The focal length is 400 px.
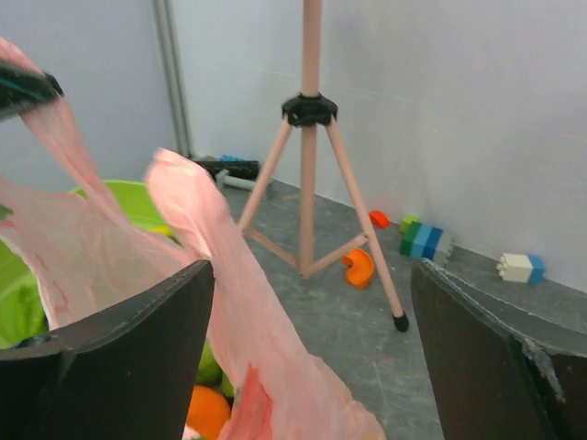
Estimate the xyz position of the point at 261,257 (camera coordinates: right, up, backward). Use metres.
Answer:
(-0.052, -0.063, -0.671)

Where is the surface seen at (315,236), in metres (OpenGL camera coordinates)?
(0.042, -0.029, -0.719)

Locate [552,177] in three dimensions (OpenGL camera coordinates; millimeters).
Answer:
(381, 63, -557)

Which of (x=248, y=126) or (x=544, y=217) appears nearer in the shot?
(x=544, y=217)

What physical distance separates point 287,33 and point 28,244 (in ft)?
2.00

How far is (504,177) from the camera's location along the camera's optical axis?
597 millimetres

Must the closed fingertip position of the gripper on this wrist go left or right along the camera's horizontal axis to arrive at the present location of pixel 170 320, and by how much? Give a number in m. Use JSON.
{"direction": "left", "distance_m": 0.039}

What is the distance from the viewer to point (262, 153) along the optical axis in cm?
88.6

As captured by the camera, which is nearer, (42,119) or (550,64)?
(42,119)

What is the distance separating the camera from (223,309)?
0.16m

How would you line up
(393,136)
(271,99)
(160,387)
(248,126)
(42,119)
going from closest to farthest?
(160,387), (42,119), (393,136), (271,99), (248,126)

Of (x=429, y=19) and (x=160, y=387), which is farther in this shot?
(x=429, y=19)

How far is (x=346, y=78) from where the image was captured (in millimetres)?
683

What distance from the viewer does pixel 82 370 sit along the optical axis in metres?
0.07

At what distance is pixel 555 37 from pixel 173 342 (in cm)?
58.8

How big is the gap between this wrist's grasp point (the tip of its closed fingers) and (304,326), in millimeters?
420

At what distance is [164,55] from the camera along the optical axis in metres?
0.89

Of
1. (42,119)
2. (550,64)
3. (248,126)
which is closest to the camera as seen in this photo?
(42,119)

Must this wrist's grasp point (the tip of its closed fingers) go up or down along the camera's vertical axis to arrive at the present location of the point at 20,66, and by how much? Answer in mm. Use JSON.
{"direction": "up", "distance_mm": 99}

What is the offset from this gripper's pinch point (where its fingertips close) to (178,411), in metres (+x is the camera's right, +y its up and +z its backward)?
(-0.039, -0.035, 0.039)

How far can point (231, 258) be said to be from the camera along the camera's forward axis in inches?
6.42

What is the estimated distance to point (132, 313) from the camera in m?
0.09

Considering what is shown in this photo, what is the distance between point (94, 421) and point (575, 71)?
619 mm

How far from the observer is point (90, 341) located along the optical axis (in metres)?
0.08

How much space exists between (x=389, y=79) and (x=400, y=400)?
47.9cm

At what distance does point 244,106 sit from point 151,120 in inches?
9.15

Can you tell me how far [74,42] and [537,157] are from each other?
0.81 m
